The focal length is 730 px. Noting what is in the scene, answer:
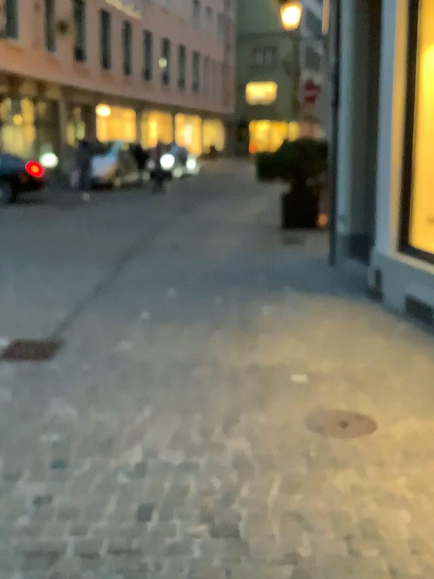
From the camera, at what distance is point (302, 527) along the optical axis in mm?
2564

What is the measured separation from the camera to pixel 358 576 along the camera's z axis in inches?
89.6

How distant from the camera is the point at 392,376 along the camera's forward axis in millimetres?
4183

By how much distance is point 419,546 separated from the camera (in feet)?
7.99

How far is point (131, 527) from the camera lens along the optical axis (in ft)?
8.42

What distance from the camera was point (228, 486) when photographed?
286 cm

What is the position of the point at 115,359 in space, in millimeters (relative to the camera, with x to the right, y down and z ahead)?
(-647, 442, 4604)

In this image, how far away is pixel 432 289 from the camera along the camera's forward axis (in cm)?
508

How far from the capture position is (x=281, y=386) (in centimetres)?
404

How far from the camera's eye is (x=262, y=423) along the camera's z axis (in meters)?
3.50

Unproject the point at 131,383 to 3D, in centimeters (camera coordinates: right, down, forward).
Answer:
(-49, 53, 414)
